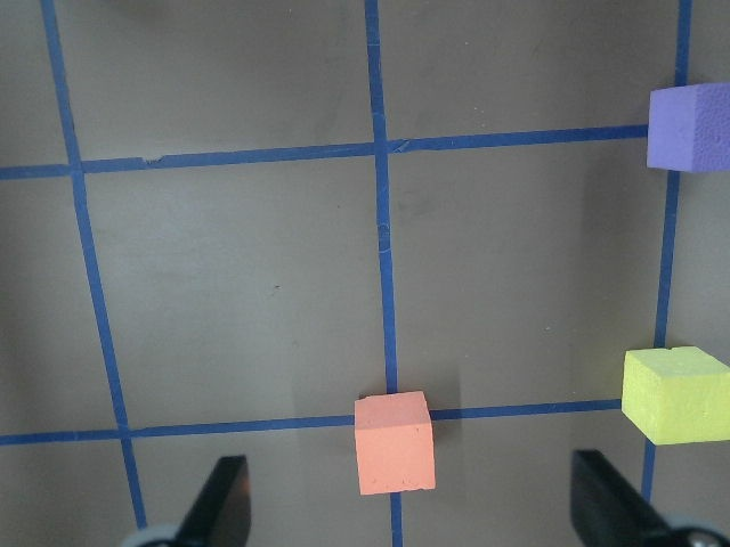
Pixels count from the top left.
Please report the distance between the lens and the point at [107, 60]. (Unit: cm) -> 40.6 cm.
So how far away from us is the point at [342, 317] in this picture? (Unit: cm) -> 45.8 cm.
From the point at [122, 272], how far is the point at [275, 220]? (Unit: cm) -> 13.8 cm.
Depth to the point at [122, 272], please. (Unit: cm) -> 44.7 cm.
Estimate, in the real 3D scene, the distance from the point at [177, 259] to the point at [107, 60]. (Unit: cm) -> 16.1 cm.
